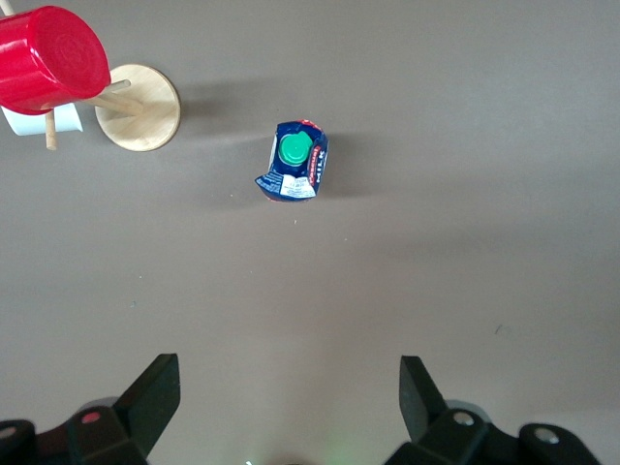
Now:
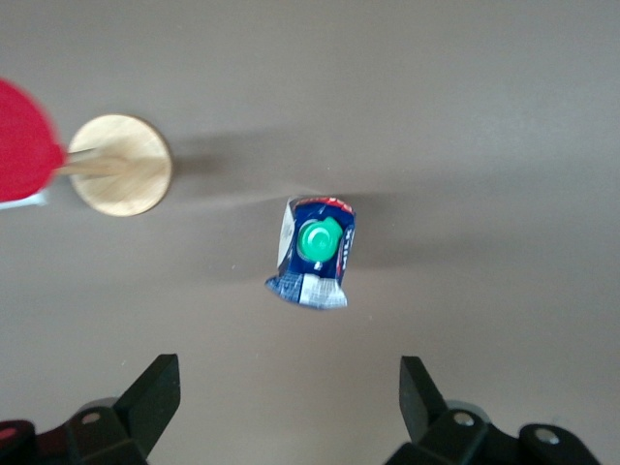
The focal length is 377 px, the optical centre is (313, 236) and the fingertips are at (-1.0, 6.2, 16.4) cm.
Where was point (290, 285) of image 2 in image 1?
[272, 183]
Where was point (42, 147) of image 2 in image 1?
[101, 63]
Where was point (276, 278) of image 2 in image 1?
[262, 177]
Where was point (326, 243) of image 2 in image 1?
[300, 151]
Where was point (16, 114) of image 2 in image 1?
[85, 38]
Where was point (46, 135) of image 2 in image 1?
[103, 55]
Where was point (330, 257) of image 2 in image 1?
[303, 161]
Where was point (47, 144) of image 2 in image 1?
[104, 63]
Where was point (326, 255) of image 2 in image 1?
[300, 159]
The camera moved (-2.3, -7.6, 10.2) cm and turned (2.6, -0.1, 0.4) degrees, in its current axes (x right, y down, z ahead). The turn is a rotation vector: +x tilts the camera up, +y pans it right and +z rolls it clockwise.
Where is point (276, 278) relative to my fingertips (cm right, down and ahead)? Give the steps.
Same point in image 1: (262, 177)
Lens distortion: small
Without the rotation = (262, 177) rotated by (-2.6, 0.1, -0.4) degrees = (263, 195)
Disparity in y = 195 - 278 = -83 px
Pixels from centre = 195 - 236 = -41 px
Depth = (focal length * move down - pixels from centre * move ahead) / disparity = (377 * (-7.6) - (-41) * 10.2) / (-83) = (-2865.2 - (-418.2)) / (-83) = -2447 / (-83) = 29.5 cm
Right of the camera = (x - centre x) * depth / focal length = (276 - 313) * 29.5 / 377 = -2.9 cm
Down from the camera = (y - centre y) * depth / focal length = (278 - 236) * 29.5 / 377 = 3.3 cm
Offset = (right, down, depth) - fingertips = (-2.9, 3.3, 29.5) - (-1.0, 6.2, 16.4) = (-1.9, -2.9, 13.1) cm
Between the fingers? no
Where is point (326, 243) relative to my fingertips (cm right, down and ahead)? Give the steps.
Same point in image 1: (300, 151)
Lens distortion: small
Without the rotation = (300, 151) rotated by (-2.6, 0.1, -0.4) degrees = (300, 169)
Disparity in y = 169 - 243 = -74 px
Pixels from centre = 169 - 236 = -67 px
Depth = (focal length * move down - pixels from centre * move ahead) / disparity = (377 * (-7.6) - (-67) * 10.2) / (-74) = (-2865.2 - (-683.4)) / (-74) = -2181.8 / (-74) = 29.5 cm
Right of the camera = (x - centre x) * depth / focal length = (326 - 313) * 29.5 / 377 = 1.0 cm
Down from the camera = (y - centre y) * depth / focal length = (243 - 236) * 29.5 / 377 = 0.5 cm
Offset = (right, down, depth) - fingertips = (1.0, 0.5, 29.5) - (-1.0, 6.2, 16.4) = (2.0, -5.7, 13.1) cm
Between the fingers? no
